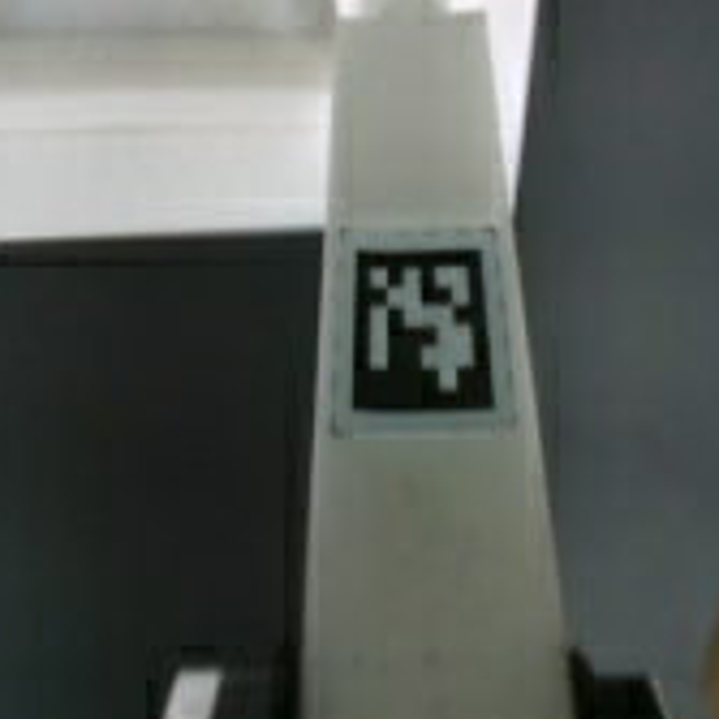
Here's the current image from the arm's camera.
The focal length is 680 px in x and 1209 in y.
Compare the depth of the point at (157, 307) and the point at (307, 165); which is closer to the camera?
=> point at (307, 165)
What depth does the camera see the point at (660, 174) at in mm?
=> 267
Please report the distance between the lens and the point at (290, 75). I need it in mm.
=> 224
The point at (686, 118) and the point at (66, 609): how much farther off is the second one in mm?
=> 53
